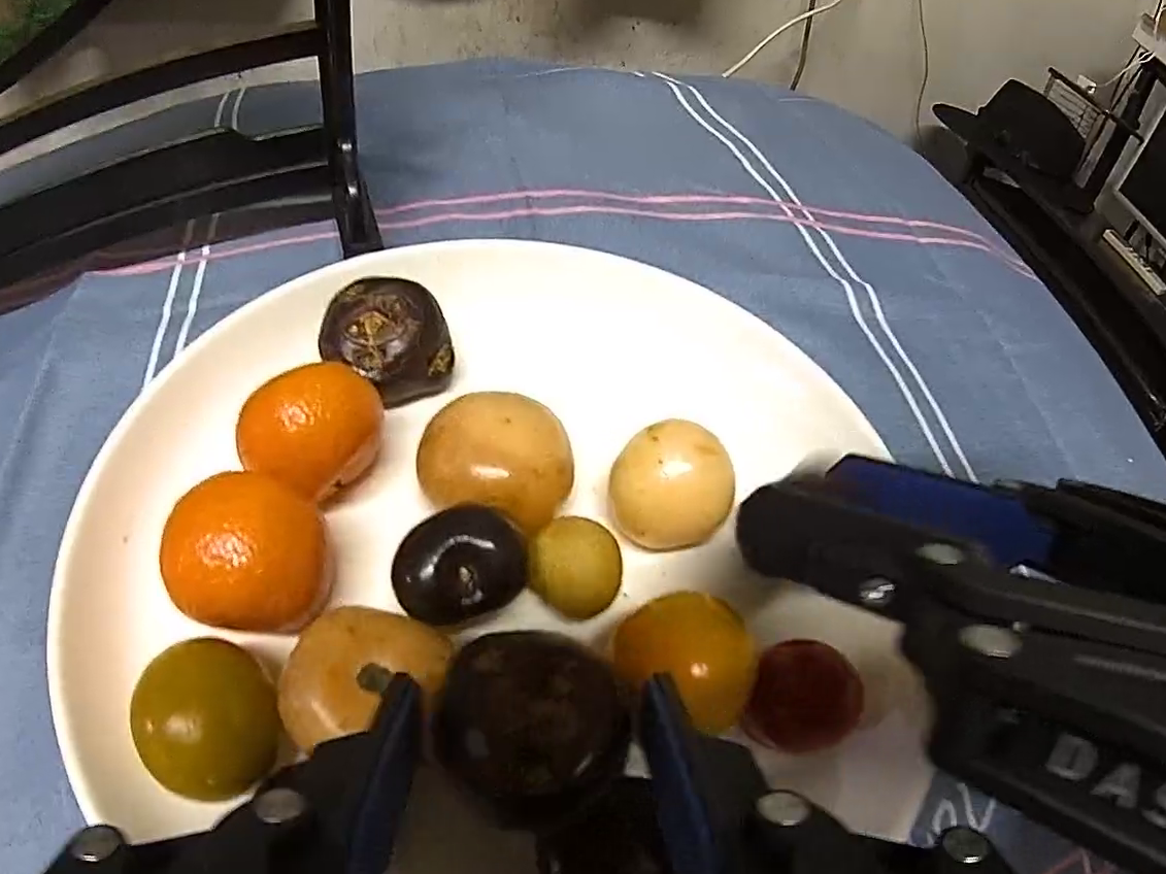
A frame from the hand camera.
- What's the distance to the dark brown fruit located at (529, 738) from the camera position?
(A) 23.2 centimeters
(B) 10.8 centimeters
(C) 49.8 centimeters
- B
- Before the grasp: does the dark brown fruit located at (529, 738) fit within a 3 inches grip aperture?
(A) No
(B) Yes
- B
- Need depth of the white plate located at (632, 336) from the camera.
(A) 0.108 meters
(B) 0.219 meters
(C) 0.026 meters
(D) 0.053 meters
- B
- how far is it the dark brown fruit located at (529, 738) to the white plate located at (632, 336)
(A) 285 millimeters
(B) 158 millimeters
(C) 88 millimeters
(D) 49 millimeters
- B
